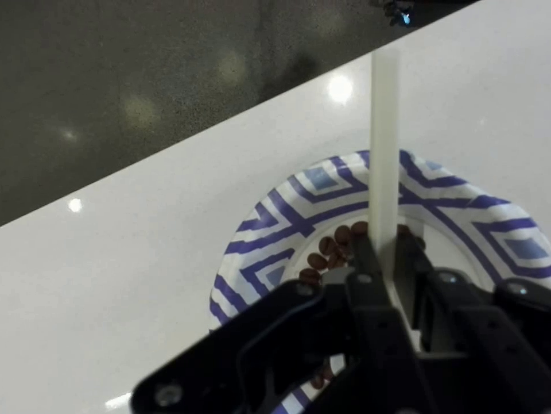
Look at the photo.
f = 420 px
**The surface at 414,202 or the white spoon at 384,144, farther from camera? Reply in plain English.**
The surface at 414,202 is the more distant one.

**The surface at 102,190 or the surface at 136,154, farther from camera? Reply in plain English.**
The surface at 136,154 is the more distant one.

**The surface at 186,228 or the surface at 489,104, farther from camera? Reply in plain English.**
The surface at 186,228 is the more distant one.

